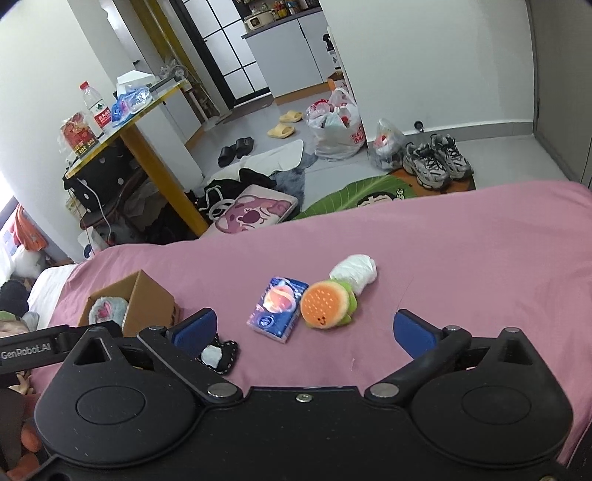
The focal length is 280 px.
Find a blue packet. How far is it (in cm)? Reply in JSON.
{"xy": [276, 313], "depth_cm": 30.0}
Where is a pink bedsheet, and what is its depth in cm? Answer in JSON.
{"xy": [485, 261], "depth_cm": 25.2}
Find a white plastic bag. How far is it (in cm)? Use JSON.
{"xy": [333, 121], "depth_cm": 114.1}
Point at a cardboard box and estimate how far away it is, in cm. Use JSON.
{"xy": [152, 306], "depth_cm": 32.8}
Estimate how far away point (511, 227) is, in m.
0.260
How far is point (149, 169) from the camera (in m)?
0.900
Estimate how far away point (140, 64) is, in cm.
197.4
